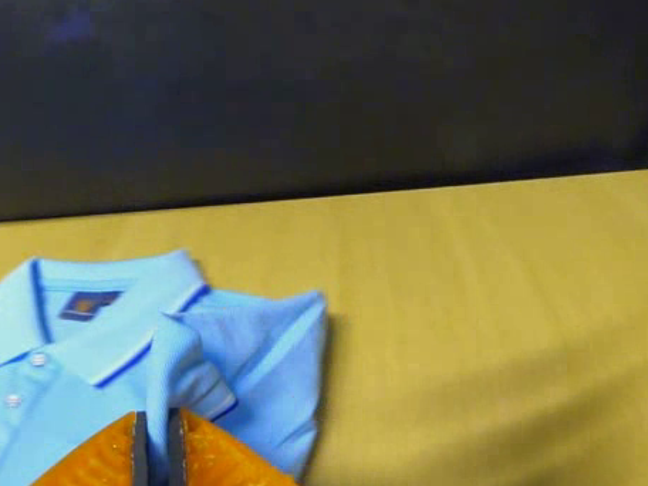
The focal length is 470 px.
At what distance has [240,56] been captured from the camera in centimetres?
29.8

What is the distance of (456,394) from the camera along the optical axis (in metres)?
0.215

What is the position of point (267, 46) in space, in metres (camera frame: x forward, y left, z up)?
(0.295, 0.031, 0.157)

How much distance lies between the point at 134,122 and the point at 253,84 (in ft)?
0.334

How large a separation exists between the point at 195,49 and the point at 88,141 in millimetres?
129

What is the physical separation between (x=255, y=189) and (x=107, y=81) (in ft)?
0.512

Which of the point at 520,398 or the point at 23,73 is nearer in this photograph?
the point at 520,398

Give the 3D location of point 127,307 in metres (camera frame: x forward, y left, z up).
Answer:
(0.277, 0.127, -0.050)

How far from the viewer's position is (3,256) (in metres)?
0.332

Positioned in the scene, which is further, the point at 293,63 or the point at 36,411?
the point at 293,63

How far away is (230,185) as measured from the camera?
1.214 ft

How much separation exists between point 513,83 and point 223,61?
233mm

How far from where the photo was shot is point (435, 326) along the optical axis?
25.5 cm

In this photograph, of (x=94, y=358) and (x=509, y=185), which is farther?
(x=509, y=185)

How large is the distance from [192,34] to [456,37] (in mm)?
197

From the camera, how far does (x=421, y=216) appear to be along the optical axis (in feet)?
1.121

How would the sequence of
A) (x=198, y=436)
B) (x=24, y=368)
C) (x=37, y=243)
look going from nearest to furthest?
(x=198, y=436) → (x=24, y=368) → (x=37, y=243)

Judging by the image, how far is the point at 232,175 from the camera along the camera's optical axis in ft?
1.193

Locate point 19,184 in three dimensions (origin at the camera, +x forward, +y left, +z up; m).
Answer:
(0.348, 0.277, 0.062)

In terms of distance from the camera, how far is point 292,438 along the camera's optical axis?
18.1 cm

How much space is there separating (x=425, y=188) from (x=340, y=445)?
249 mm

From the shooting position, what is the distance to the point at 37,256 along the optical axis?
0.333 m

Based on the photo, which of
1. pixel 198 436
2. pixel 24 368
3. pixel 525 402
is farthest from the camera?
pixel 24 368
